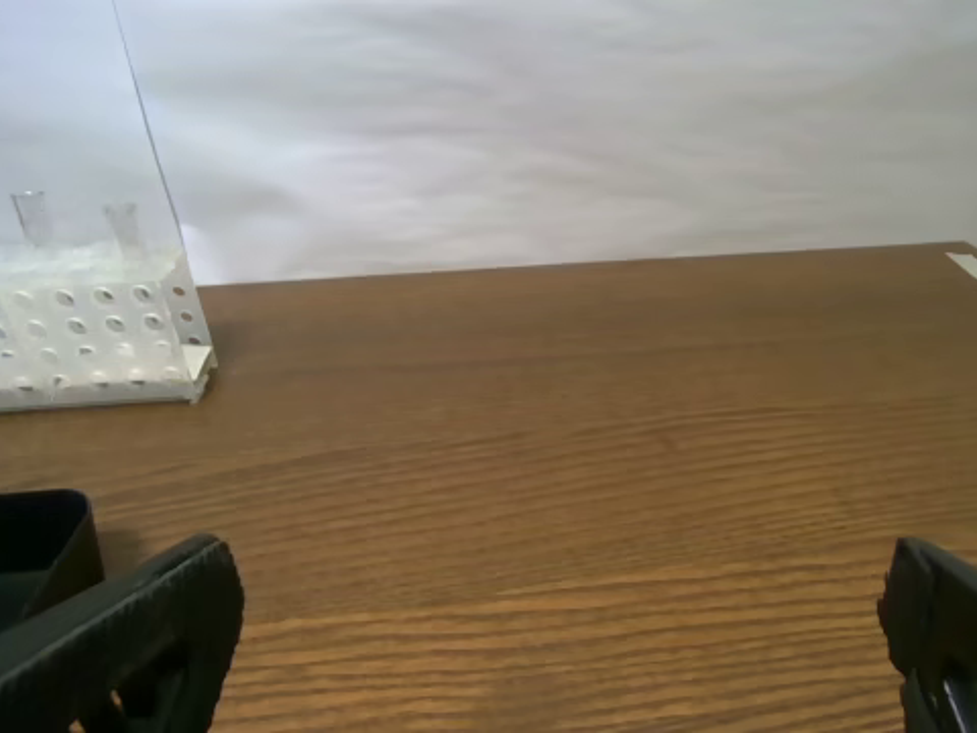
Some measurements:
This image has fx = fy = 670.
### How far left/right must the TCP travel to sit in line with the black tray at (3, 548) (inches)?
10.5 inches to the left to line up with the black tray.

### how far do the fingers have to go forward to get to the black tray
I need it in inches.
Something like 4.9 inches.

